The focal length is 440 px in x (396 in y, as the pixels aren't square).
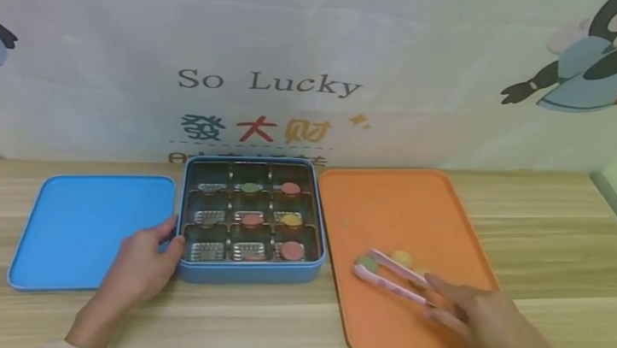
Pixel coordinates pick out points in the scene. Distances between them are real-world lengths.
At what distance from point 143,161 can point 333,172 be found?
0.973 ft

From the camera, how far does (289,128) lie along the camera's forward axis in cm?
60.1

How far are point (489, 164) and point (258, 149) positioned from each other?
1.278 ft

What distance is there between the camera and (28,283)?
50.9cm

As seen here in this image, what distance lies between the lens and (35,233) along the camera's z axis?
54.7 cm

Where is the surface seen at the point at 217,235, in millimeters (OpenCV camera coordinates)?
(-120, 90, 580)

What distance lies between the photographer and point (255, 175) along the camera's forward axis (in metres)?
0.643

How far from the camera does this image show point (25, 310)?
0.492m

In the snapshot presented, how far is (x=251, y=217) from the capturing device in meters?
0.614

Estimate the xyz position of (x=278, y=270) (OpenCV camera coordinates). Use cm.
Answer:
(-3.7, 13.1, 54.6)

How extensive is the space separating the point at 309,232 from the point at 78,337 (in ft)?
0.975

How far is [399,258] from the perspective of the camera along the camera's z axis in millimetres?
614

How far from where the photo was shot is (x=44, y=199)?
582 millimetres

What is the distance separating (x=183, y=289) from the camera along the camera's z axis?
552 mm

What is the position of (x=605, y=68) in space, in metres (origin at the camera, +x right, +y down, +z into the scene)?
(0.360, -0.144, 0.553)

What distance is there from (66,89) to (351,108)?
0.350m

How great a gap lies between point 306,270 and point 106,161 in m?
0.344

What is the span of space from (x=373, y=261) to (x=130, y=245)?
0.307 metres
